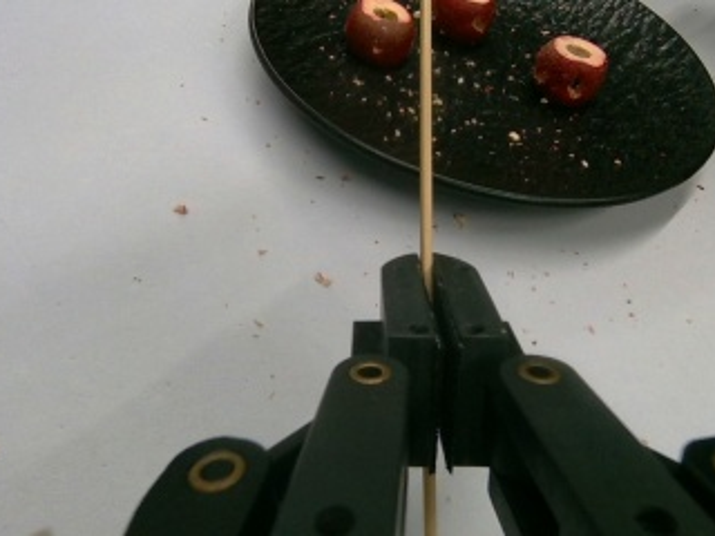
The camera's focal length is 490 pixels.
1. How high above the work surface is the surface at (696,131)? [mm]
20
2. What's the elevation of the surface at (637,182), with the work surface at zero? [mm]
21
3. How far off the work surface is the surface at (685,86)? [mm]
19
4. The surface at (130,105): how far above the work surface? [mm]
0
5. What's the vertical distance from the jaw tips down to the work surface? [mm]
35
